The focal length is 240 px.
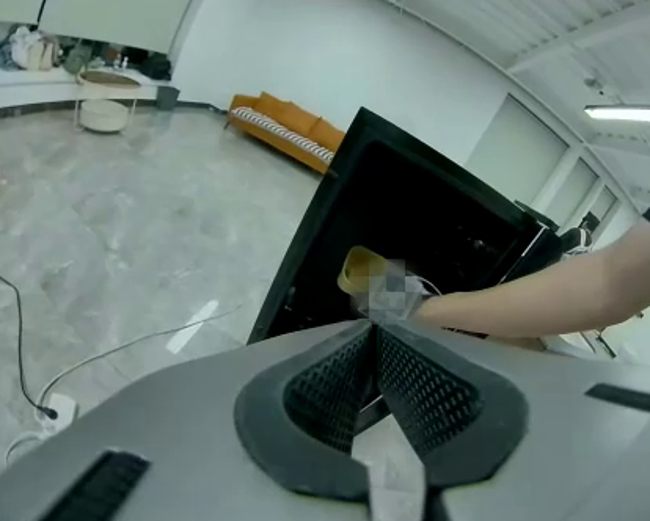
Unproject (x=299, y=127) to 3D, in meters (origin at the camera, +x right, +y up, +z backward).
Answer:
(-0.435, 1.876, -3.081)

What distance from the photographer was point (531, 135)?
2.58m

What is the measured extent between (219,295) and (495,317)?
1257mm

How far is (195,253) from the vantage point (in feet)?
4.53

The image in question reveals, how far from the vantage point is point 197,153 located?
221.6 cm

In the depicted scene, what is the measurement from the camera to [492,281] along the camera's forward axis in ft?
1.28

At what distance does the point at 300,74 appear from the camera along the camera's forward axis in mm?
2891

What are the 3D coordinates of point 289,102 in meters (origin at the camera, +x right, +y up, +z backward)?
(-0.613, 2.284, -3.030)

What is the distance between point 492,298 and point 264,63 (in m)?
4.19

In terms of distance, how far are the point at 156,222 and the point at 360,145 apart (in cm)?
154.8

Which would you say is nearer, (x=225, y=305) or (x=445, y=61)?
(x=225, y=305)

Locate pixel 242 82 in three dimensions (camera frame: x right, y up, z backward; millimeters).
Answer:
(-1445, 2713, -3072)

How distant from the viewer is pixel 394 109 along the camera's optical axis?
2.87 meters

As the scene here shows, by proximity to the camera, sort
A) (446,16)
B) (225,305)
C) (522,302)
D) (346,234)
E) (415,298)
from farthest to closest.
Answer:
(446,16) → (225,305) → (346,234) → (415,298) → (522,302)

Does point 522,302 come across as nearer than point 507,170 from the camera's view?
Yes

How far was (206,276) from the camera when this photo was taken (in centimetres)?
129.9

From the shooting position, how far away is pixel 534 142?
2614 mm

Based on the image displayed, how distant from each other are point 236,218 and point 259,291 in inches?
26.72

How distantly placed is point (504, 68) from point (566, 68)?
980mm

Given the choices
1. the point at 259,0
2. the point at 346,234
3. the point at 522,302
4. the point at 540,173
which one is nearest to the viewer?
the point at 522,302

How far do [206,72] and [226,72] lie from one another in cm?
39.0

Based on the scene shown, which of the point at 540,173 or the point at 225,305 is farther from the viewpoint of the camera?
the point at 540,173

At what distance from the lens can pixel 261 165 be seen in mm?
2671
